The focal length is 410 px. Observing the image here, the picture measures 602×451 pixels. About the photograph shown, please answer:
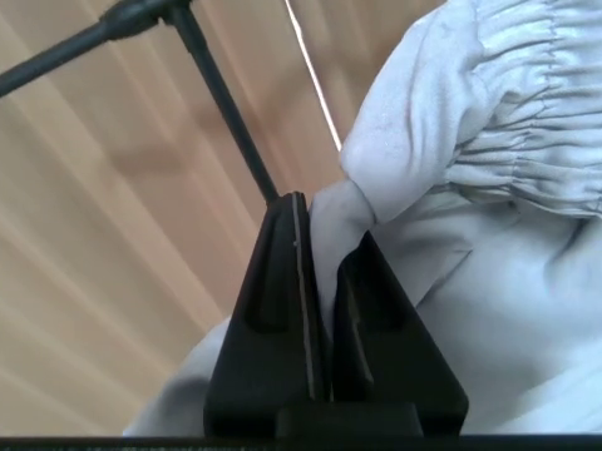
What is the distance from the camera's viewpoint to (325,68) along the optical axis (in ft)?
2.120

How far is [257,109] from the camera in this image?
0.655 m

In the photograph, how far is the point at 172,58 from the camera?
59.2cm

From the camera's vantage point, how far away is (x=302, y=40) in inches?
24.27

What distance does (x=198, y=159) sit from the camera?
2.255ft

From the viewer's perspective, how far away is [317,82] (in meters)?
0.660

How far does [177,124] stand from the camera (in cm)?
65.7

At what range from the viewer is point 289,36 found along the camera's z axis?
60.7cm
